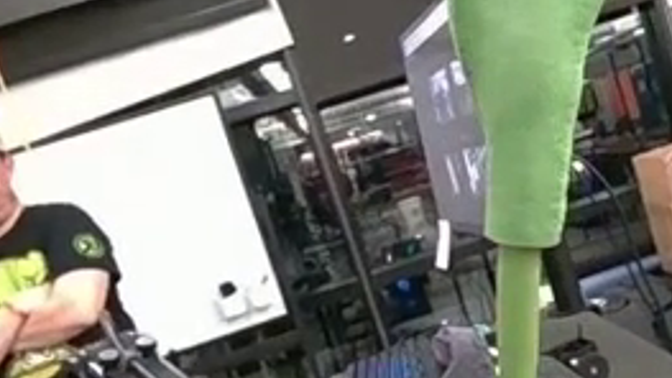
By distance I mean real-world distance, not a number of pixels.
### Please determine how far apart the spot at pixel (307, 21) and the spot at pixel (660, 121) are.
1.55 metres

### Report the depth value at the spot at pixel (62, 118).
3.39 metres

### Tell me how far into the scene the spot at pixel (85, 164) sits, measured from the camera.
3.04 metres

